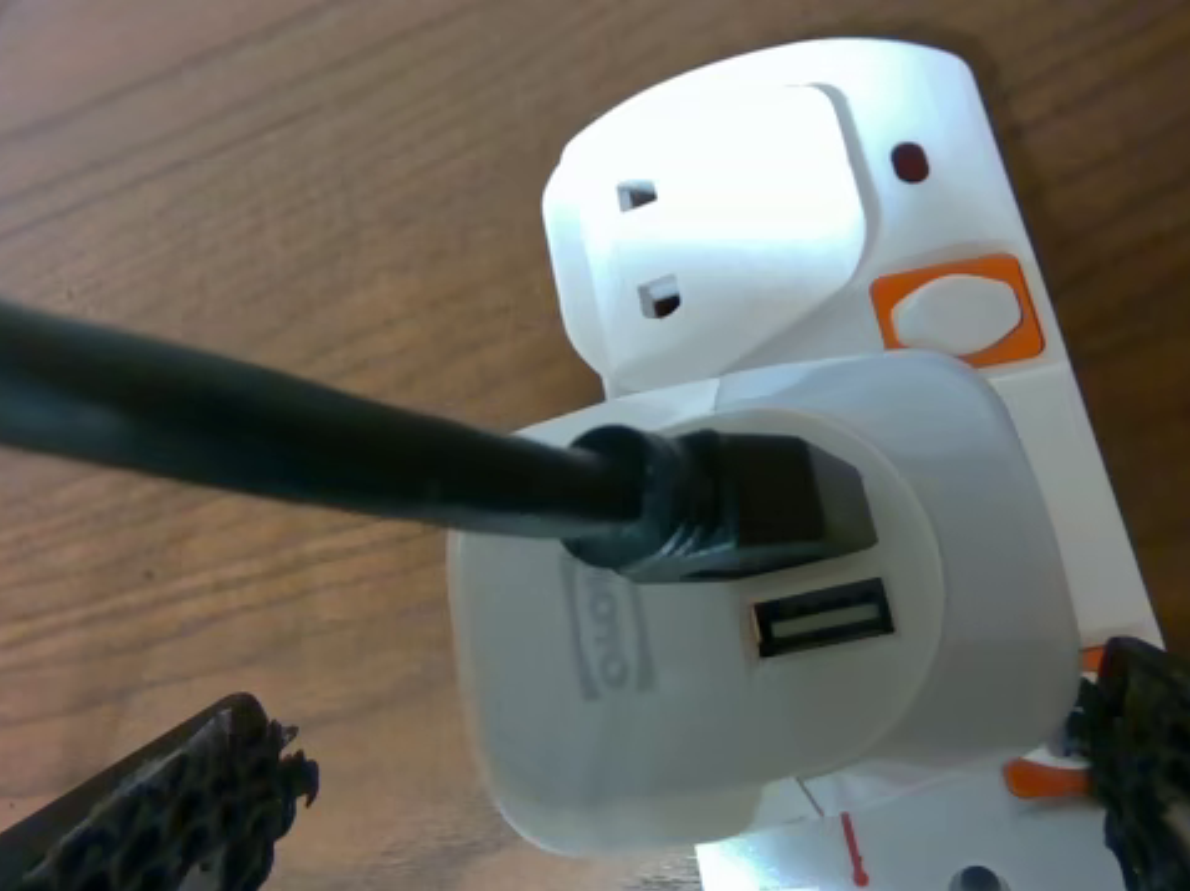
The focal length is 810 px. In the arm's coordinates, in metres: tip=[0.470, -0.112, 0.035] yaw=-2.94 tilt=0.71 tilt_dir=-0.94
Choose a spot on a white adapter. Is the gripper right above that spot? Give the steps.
White adapter: pixel (705, 710)
Going straight down, the gripper lands at: (650, 740)
Gap right in the picture ≈ 0.011 m
Gap up in the picture ≈ 0.005 m
Picture right, in the arm's axes = (cos(yaw), sin(yaw)) = (cos(-2.94), sin(-2.94)) = (-0.980, -0.200)
Picture up, in the arm's axes = (-sin(yaw), cos(yaw)) = (0.200, -0.980)
Move = gap right × picture right + gap up × picture up = 0.011 × (-0.980, -0.200) + 0.005 × (0.200, -0.980) = (-0.010, -0.007) m
Target = tip + move = (0.470, -0.112) + (-0.010, -0.007) = (0.460, -0.119) m
Distance to move = √((-0.010)² + (-0.007)²) = 0.012 m
Lined up (within 0.02 m)? 0.012 < 0.02, so yes
